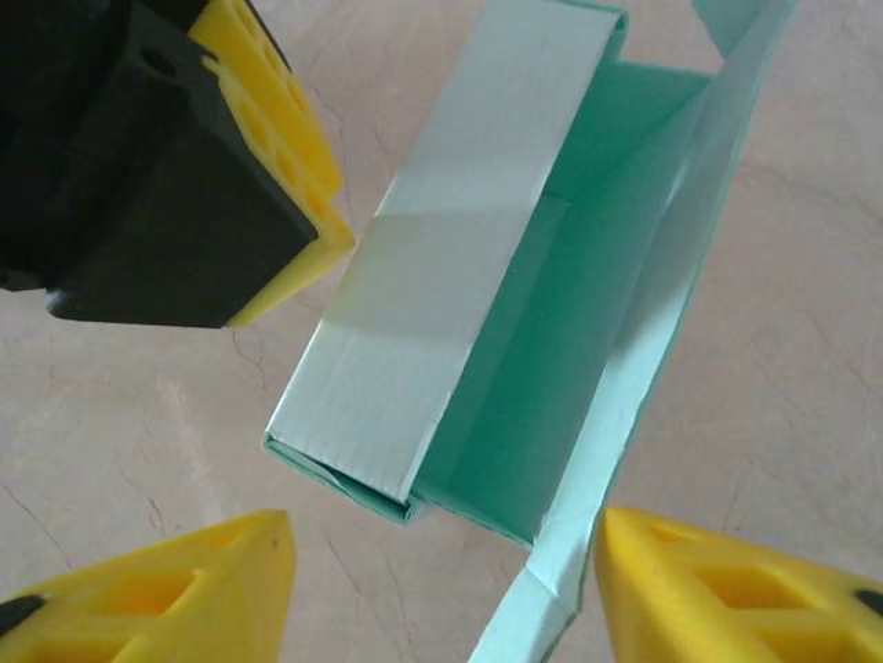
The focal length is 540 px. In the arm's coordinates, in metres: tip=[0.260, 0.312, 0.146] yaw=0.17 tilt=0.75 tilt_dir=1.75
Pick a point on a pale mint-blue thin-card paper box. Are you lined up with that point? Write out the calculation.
Pale mint-blue thin-card paper box: at (473, 379)
Going straight down, the gripper lands at: (446, 513)
Gap right in the picture ~ 0.012 m
Gap up in the picture ~ 0.053 m
Picture right, in the arm's axes = (cos(yaw), sin(yaw)) = (cos(0.17), sin(0.17)) = (0.986, 0.169)
Picture up, in the arm's axes = (-sin(yaw), cos(yaw)) = (-0.169, 0.986)
Move = gap right * picture right + gap up * picture up = 0.012 * (0.986, 0.169) + 0.053 * (-0.169, 0.986) = (0.003, 0.054) m
Goal = tip + move = (0.260, 0.312) + (0.003, 0.054) = (0.263, 0.366) m
Length of the move = sqrt(0.003**2 + 0.054**2) = 0.054 m
Lined up (within 0.02 m)? 0.054 >= 0.02, so no
